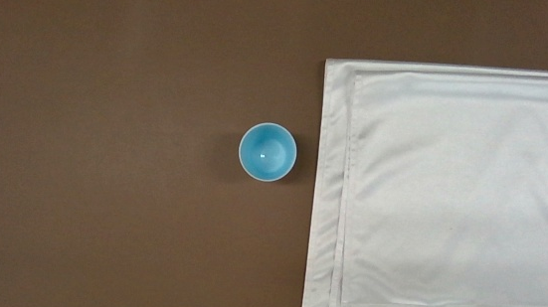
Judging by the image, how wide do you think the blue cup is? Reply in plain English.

Just about 8.3 cm.

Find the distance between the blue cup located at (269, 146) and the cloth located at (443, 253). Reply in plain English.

Roughly 31.5 cm in a straight line.

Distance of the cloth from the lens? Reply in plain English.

That's 59.3 cm.

